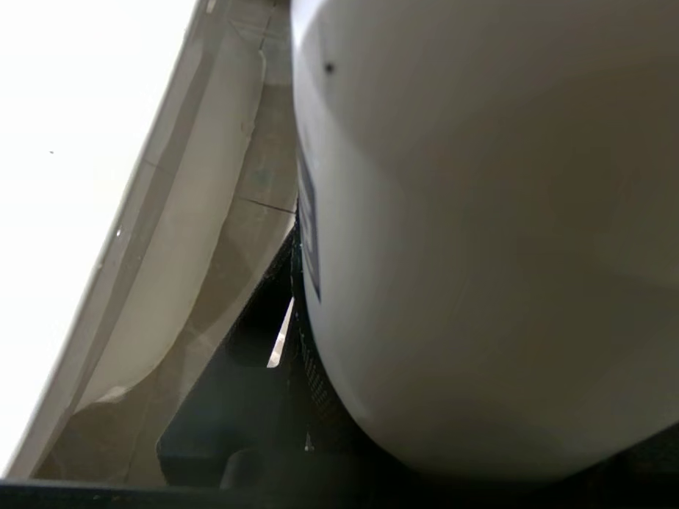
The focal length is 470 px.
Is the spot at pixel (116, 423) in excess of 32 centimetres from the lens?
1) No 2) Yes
2
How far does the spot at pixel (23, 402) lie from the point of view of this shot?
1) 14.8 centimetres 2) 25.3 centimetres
2
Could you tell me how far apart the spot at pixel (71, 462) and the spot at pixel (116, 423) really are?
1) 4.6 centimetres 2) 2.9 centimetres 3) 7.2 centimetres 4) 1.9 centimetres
3
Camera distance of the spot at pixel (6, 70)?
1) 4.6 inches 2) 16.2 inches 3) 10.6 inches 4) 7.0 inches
3
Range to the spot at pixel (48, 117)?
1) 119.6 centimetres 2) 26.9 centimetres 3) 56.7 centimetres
2
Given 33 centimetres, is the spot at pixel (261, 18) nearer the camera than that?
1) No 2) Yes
1
